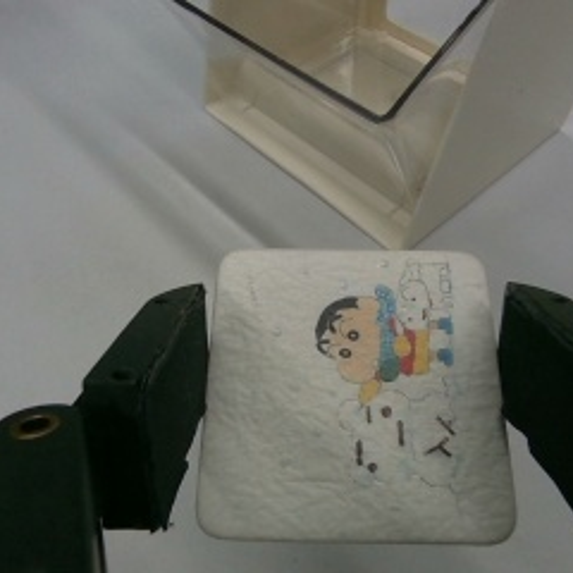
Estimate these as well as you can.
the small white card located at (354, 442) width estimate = 2 in
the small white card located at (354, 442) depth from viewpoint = 3 in
